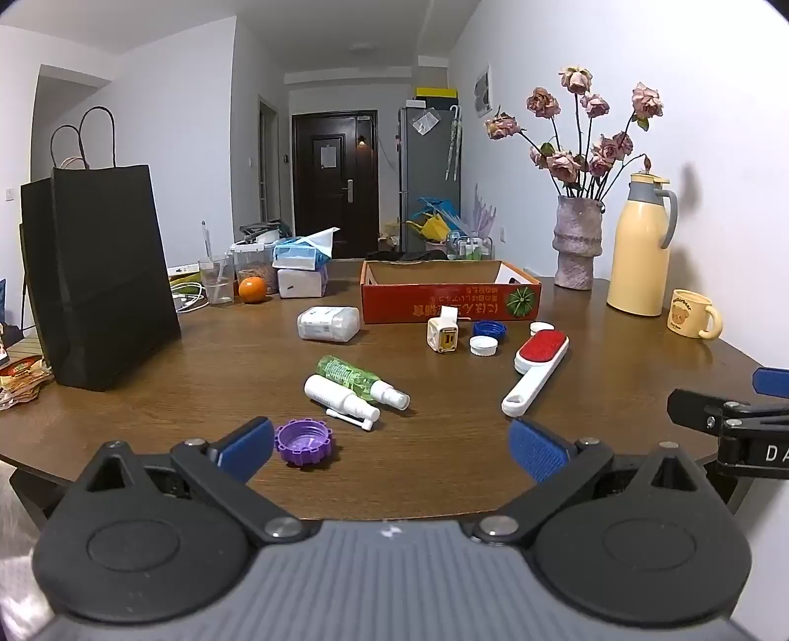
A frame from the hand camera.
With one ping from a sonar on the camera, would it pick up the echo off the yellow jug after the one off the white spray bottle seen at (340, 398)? yes
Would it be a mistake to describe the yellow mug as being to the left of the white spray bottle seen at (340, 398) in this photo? yes
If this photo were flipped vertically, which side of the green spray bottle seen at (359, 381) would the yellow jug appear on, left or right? right
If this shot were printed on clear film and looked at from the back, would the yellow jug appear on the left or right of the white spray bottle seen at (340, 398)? left
